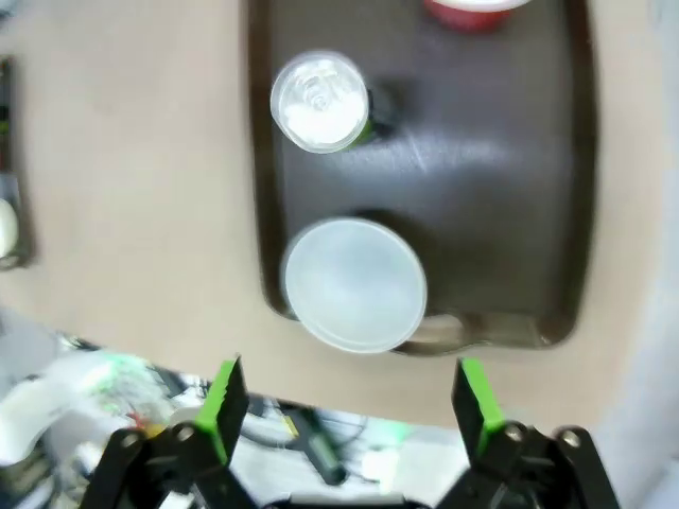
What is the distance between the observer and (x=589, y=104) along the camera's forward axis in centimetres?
23.5

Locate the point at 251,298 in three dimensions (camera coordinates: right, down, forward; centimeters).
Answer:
(-9.5, 3.8, 40.7)

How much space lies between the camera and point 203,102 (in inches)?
13.73

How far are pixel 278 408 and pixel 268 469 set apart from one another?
19.8cm

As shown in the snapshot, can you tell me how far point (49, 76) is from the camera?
40.5cm

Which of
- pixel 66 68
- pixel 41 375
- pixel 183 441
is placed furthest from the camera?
pixel 41 375

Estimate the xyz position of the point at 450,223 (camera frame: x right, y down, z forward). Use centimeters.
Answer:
(9.2, -3.4, 31.3)

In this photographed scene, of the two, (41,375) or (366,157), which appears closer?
(366,157)

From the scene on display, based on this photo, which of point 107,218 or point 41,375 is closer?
point 107,218

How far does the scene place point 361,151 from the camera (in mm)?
317

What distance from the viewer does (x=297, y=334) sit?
40.4cm

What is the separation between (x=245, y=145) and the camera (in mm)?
351

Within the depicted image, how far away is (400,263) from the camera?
0.310 meters

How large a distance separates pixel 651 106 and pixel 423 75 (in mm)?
205

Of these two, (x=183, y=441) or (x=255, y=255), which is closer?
(x=183, y=441)

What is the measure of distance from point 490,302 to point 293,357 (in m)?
0.219

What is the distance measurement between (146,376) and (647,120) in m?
0.942

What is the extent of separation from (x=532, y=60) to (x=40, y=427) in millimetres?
1052

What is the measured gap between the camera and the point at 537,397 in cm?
33.9

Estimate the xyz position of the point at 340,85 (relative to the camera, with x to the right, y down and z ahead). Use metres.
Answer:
(0.000, -0.094, 0.189)

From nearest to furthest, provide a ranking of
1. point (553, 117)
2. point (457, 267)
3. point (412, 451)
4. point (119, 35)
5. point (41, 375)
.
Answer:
point (553, 117) → point (457, 267) → point (119, 35) → point (412, 451) → point (41, 375)

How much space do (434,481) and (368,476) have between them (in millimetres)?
141

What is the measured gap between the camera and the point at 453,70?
271 mm
